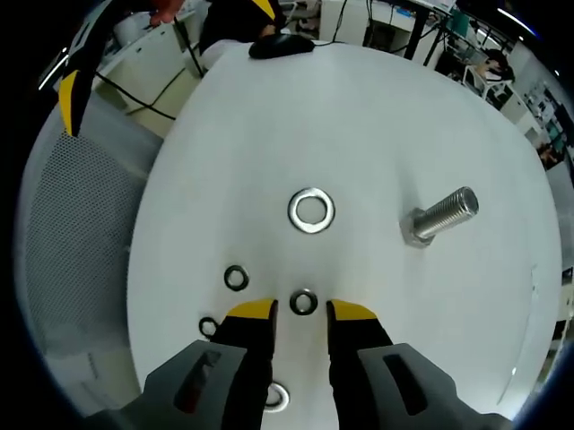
(1) how far apart pixel (397, 71) and pixel (198, 235)
Answer in mm.
Solution: 381 mm.
(2) Work out how far pixel (218, 206) is from the camera's viewpoint. Answer in mm.
Solution: 145 mm.
(3) Pixel (334, 199) — depth? Answer in mm.
Solution: 145 mm.
(4) Which one is more in the foreground, pixel (198, 235) or pixel (163, 126)?
Solution: Pixel (198, 235).
(5) Tell me how far into the scene pixel (397, 71) sits, measured from the camera. Answer in mm.
Solution: 219 mm.
(6) What distance separates pixel (334, 199) from pixel (301, 251)? Answer in mm.
Solution: 47 mm.
